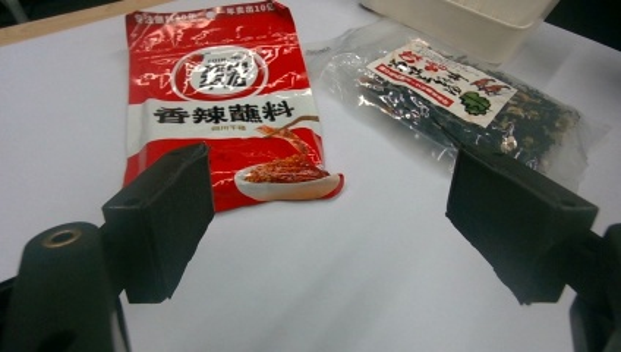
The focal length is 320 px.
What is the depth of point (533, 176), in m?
0.080
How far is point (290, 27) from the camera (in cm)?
31.0
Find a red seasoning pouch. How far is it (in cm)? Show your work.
Location: (220, 94)
Edge pixels: (128, 115), (312, 100)
Span in the image = sqrt((312 - 128)^2 + (115 - 100)^2) = 185 px
Real span: about 15.3 cm
Distance from the camera = focal length * real span / span in the image = 320 * 15.3 / 185 = 26.5 cm
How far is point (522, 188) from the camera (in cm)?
7.6
